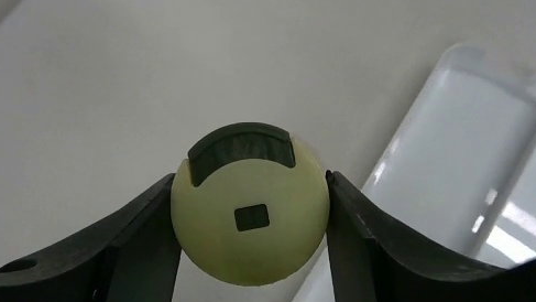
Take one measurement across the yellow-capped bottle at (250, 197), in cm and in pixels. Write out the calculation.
Real size ≈ 4.7 cm
Edges: (250, 122), (250, 286)
Size in the image = 286 - 122 = 164 px
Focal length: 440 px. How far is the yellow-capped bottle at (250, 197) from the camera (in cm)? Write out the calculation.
Distance = focal length × real size / size in the image = 440 × 4.7 / 164 = 12.6 cm
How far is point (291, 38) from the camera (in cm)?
38.8
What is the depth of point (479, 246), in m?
0.293
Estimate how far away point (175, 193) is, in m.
0.128
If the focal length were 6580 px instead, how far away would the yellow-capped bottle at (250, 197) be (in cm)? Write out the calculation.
Distance = focal length × real size / size in the image = 6580 × 4.7 / 164 = 188.6 cm
